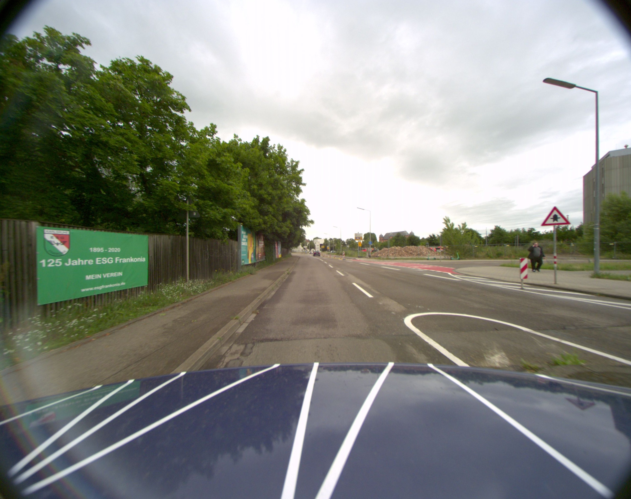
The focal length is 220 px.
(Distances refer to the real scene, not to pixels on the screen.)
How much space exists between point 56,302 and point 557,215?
15.1m

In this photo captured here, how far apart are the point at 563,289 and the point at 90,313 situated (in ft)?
50.3

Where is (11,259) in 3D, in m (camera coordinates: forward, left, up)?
(3.86, 5.31, -0.13)

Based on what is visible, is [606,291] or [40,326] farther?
[606,291]

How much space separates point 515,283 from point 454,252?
23.3 m

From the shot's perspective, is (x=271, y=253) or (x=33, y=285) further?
(x=271, y=253)

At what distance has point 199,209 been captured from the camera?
7811 mm

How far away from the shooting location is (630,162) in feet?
174

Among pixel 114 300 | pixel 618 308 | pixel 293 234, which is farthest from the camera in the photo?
pixel 293 234

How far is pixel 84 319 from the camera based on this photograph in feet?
14.8

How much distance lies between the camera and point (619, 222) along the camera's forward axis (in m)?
27.8

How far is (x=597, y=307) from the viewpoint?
6701mm

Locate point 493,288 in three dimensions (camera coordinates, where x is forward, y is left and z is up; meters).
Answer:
(10.03, -8.01, -1.66)

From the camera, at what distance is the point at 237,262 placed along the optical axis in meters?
13.3

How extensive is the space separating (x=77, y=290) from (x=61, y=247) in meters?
0.97

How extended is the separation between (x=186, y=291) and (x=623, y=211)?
47179 millimetres

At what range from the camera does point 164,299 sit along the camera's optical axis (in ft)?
20.3

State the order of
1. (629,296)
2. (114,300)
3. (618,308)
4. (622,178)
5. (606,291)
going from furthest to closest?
(622,178)
(606,291)
(629,296)
(618,308)
(114,300)

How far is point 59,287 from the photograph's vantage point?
4500mm

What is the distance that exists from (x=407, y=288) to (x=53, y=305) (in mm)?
11120

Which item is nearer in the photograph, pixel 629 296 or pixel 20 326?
pixel 20 326

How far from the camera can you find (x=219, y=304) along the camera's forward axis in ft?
21.5

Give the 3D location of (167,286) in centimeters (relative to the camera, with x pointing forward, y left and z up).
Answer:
(752, 506, -116)
